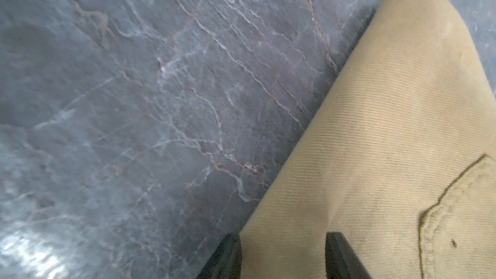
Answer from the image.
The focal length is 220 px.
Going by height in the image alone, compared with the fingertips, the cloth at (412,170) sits higher.
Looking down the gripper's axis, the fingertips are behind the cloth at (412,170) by 4 centimeters.
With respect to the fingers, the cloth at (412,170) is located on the right.
